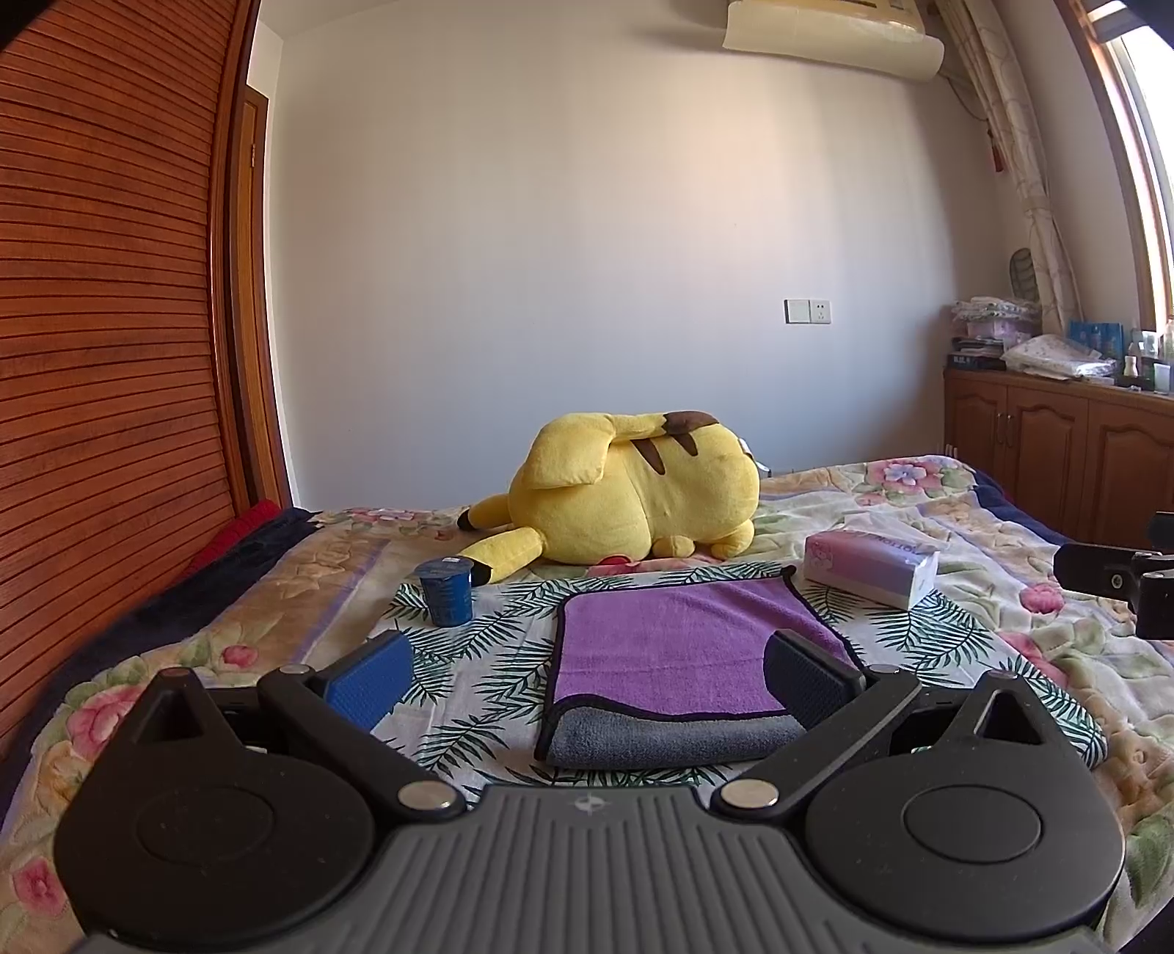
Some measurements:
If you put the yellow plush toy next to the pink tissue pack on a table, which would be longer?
The yellow plush toy.
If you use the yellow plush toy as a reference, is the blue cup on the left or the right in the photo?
Left.
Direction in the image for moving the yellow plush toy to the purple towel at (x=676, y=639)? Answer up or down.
Down.
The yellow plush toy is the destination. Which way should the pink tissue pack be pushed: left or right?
Left.
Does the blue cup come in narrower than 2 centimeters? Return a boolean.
False
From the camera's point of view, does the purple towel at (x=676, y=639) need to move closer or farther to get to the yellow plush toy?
Farther.
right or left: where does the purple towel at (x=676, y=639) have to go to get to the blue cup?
Left.
